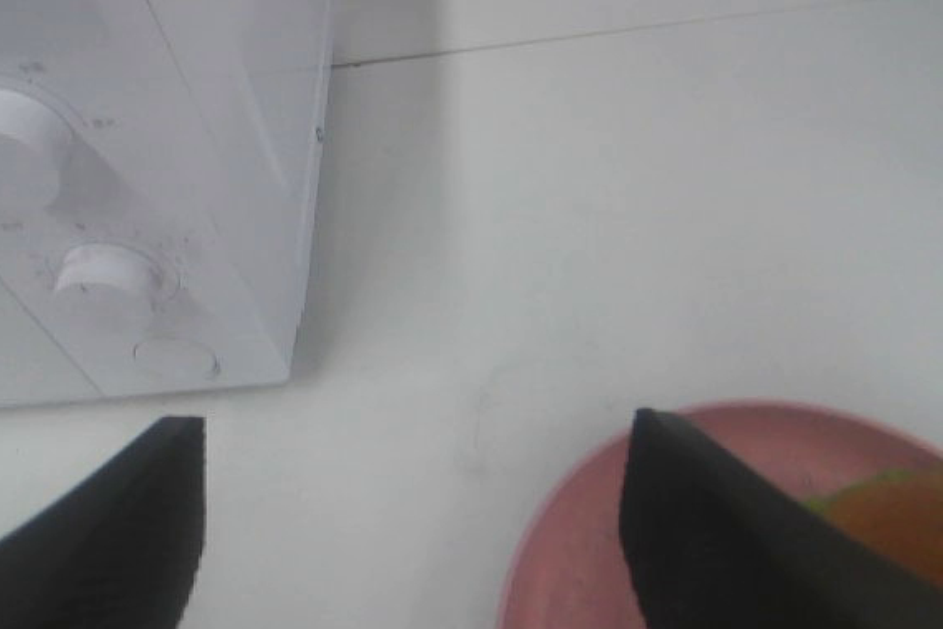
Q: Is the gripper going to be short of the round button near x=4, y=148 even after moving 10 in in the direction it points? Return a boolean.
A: False
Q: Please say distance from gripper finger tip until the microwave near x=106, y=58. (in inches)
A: Something like 7.1 in.
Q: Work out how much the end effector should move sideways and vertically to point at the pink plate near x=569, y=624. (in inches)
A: Jog 2.4 in to the right and 6.6 in down.
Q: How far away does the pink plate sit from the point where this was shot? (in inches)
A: Looks like 12.4 in.
